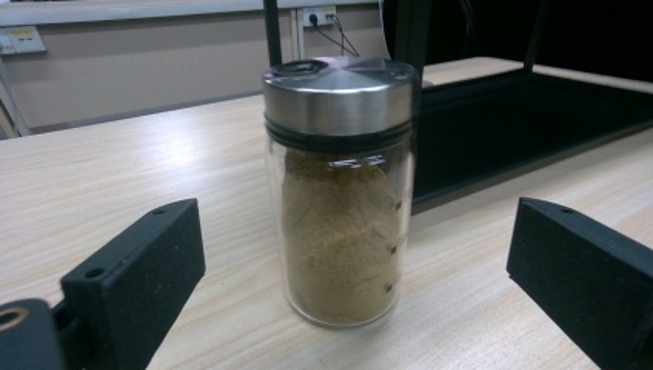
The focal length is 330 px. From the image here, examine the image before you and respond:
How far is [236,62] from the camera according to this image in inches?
56.84

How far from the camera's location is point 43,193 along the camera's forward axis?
29.4 centimetres

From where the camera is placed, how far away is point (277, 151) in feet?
0.429

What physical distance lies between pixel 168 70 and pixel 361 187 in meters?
1.448

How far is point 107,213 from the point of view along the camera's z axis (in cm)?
26.3

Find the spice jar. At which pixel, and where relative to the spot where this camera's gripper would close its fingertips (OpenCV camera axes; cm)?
[339,191], offset (-0.5, -0.4, 1.4)

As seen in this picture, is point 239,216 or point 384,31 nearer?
point 239,216

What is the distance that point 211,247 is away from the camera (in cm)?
22.0

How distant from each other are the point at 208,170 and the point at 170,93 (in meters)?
1.244

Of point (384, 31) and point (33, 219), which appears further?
point (384, 31)

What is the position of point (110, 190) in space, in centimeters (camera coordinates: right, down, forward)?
(-19.1, 0.5, 29.5)

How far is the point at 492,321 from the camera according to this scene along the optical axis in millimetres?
161

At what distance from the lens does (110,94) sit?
4.224 ft

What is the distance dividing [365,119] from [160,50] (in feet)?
4.723

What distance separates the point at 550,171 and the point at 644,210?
67 millimetres

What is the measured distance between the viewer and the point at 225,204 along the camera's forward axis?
0.871ft

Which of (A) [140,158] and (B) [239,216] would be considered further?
(A) [140,158]

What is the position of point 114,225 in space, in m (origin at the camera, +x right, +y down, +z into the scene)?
(-0.157, 0.030, 0.248)
